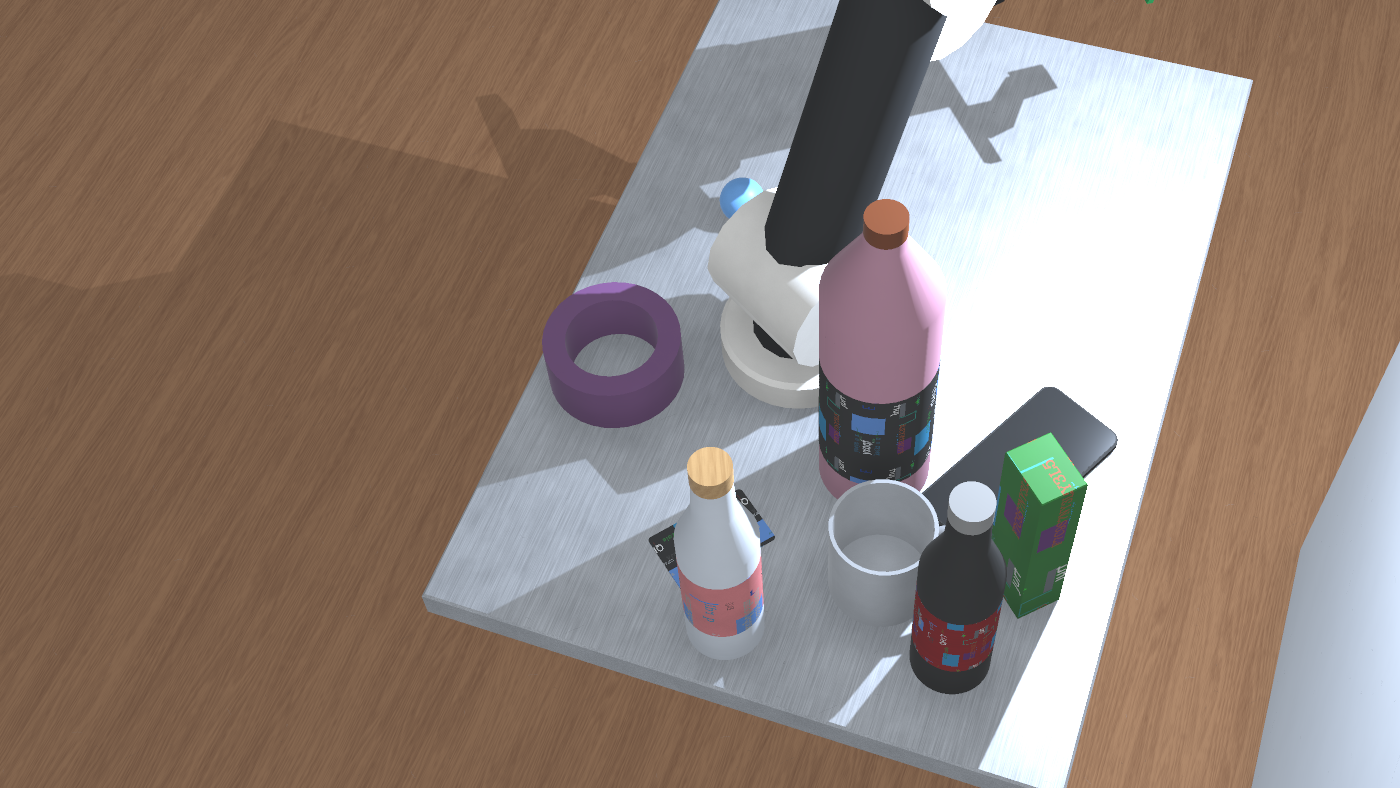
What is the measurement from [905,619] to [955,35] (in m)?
0.45

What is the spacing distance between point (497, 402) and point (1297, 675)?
3.591ft

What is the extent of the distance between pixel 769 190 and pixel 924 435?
232 mm

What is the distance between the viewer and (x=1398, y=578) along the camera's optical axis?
146.3 cm

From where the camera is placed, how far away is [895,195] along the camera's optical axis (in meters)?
1.56

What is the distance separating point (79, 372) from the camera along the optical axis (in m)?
2.48

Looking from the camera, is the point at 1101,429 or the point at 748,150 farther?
the point at 748,150

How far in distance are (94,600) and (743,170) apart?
1.18m

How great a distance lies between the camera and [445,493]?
2337 millimetres

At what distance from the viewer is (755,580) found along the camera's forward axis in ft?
4.07

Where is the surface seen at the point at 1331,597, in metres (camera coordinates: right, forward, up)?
(0.657, 1.825, -0.212)

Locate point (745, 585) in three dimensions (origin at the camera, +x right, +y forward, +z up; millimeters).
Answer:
(32, 1230, -134)

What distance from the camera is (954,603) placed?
117.5 cm

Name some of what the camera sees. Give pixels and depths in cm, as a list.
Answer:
- mug (881,543): 136.0 cm

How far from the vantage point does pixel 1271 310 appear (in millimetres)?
2426

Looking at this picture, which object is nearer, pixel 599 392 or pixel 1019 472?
pixel 1019 472

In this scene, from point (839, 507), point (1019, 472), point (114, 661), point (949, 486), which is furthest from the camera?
point (114, 661)

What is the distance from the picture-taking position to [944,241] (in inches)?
60.03
